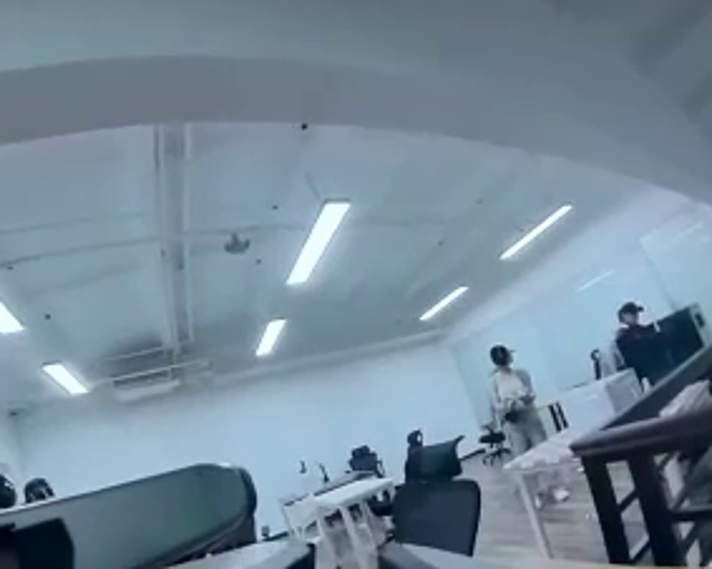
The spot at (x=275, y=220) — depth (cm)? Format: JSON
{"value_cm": 384.5}
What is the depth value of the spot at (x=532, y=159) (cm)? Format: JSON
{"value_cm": 429.8}
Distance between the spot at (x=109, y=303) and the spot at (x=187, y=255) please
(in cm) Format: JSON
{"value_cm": 107.1}
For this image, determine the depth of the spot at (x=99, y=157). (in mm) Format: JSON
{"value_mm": 2236}
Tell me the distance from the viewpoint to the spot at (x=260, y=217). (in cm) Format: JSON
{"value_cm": 372.1}
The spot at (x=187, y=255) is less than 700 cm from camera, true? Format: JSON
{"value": true}
